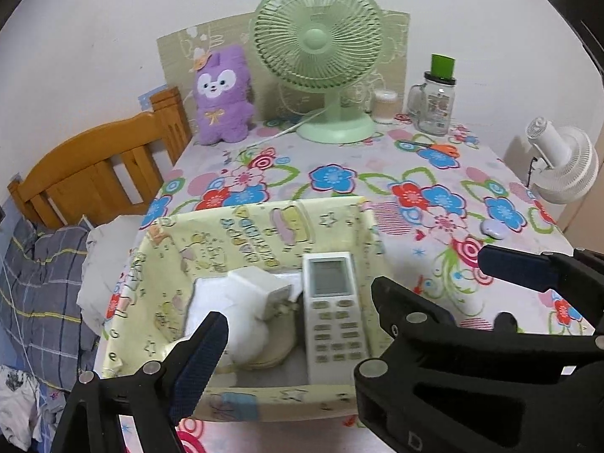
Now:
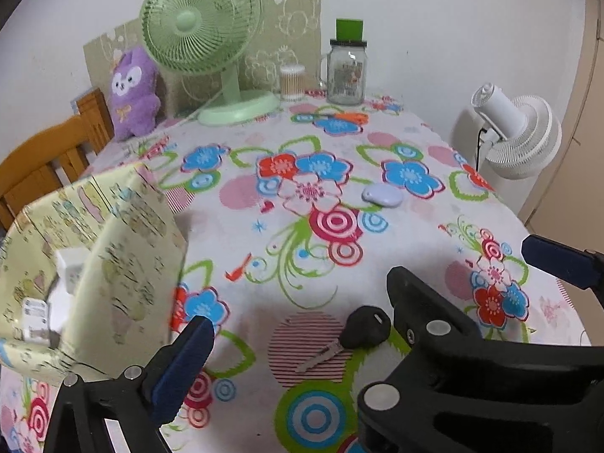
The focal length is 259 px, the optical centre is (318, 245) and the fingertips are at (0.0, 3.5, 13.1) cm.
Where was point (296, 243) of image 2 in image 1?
[450, 267]
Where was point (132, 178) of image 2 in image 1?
[362, 211]
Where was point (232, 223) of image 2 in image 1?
[395, 248]
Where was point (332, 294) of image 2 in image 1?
[482, 305]
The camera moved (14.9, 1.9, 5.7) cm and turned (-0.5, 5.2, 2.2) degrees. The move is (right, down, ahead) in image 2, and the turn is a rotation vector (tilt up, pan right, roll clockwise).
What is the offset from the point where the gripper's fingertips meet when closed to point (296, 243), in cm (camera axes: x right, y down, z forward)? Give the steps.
In image 1: (450, 267)
Lens distortion: too large to triangulate
Depth by eye: about 22.9 cm
Right of the camera = (x - centre x) * depth / focal length = (296 - 318) * 22.9 / 259 = -1.9 cm
Down from the camera = (y - centre y) * depth / focal length = (243 - 245) * 22.9 / 259 = -0.2 cm
From the fingertips = (right, down, depth) - fingertips = (-1.9, -0.2, 22.9) - (0.0, 3.5, 13.1) = (-1.9, -3.7, 9.8) cm
If I closed now, would that point be between the fingertips? no
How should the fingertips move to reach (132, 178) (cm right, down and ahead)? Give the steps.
In image 1: (362, 211)
Lens distortion: too large to triangulate
Depth by eye: about 13.9 cm
Right of the camera: about -12.8 cm
Down from the camera: about -4.6 cm
From the fingertips = (right, down, depth) - fingertips = (-12.8, -4.6, 13.9) - (0.0, 3.5, 13.1) = (-12.8, -8.1, 0.8) cm
If I closed now, would that point be between the fingertips? no
